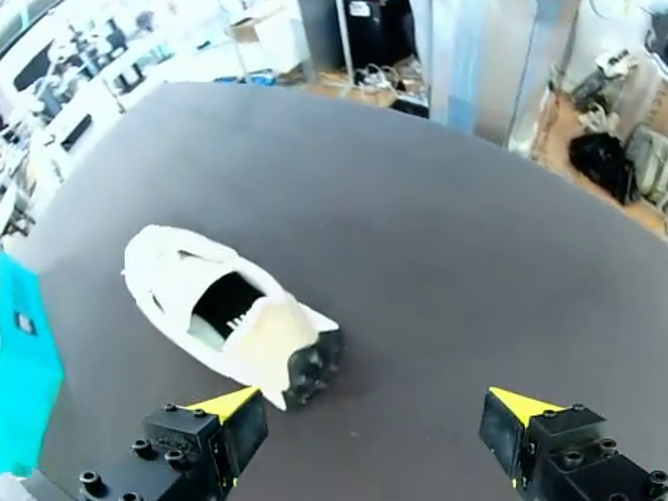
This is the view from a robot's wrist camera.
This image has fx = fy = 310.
In terms of depth, which comes first from the camera: the point at (187, 445) or the point at (312, 186)? Answer in a sentence.
From the camera's viewpoint, the closer of the point at (187, 445) and the point at (312, 186) is the point at (187, 445).
Estimate how far from the lens the point at (591, 359) is. Give it in m. Answer in a sentence.
The camera is separated from the point at (591, 359) by 0.207 m.
As seen in the photo, which lies farther from the camera: the point at (228, 458) or the point at (432, 338)? Answer in a sentence.
Checking the point at (228, 458) against the point at (432, 338), the farther from the camera turns out to be the point at (432, 338).
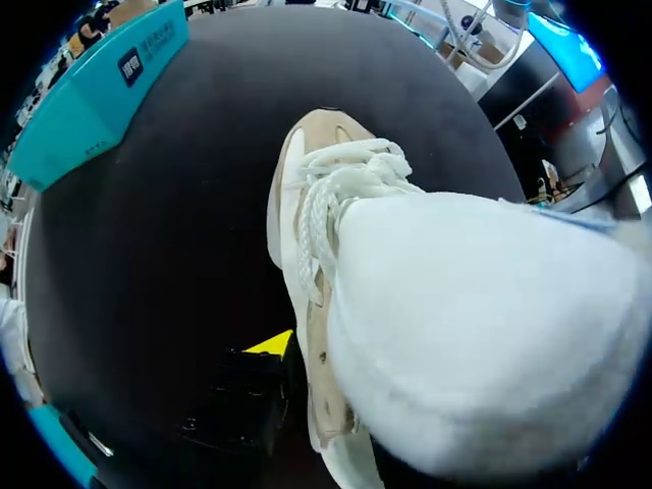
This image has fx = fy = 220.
In terms of depth, which comes first from the camera: the point at (179, 295) or the point at (448, 178)? Answer in a sentence.
From the camera's viewpoint, the closer of the point at (179, 295) and the point at (448, 178) is the point at (179, 295).
Estimate how far from the lens the point at (460, 102) is. Give it in m. Answer in a sentence.
The camera is separated from the point at (460, 102) by 0.284 m.
As seen in the photo, which lies farther from the camera: the point at (348, 104) or the point at (209, 146)? Answer in a sentence.
Checking the point at (348, 104) against the point at (209, 146), the farther from the camera turns out to be the point at (348, 104).
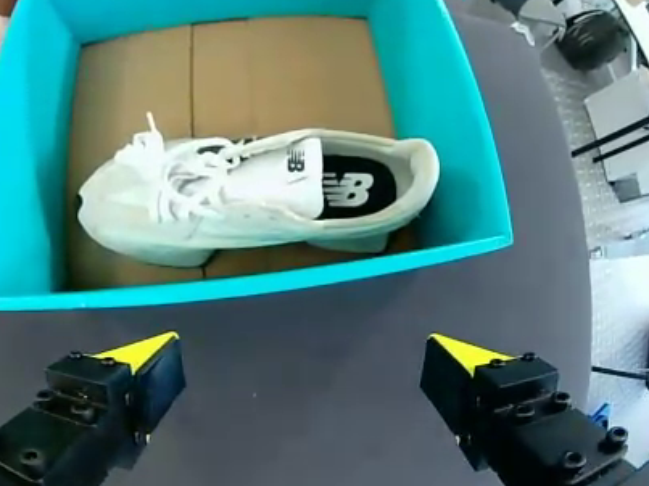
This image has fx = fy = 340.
In terms of depth, which comes first from the camera: the point at (396, 337) or the point at (218, 288)? Answer in a sentence.
From the camera's viewpoint, the closer of the point at (396, 337) and the point at (218, 288) is the point at (218, 288).
Estimate how far from the lens the point at (318, 61) is. Give it in m. Answer in a sentence.
The camera is separated from the point at (318, 61) by 0.331 m.
As seen in the photo, which lies farther from the camera: the point at (160, 124) or the point at (578, 86)? Answer in a sentence.
Checking the point at (160, 124) against the point at (578, 86), the farther from the camera turns out to be the point at (578, 86).
